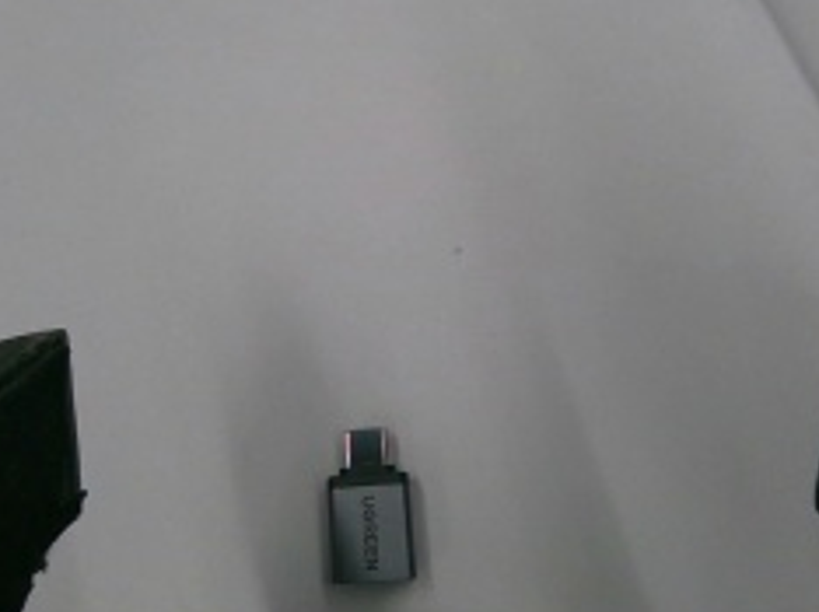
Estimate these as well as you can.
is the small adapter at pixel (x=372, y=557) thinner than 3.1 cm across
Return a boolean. True
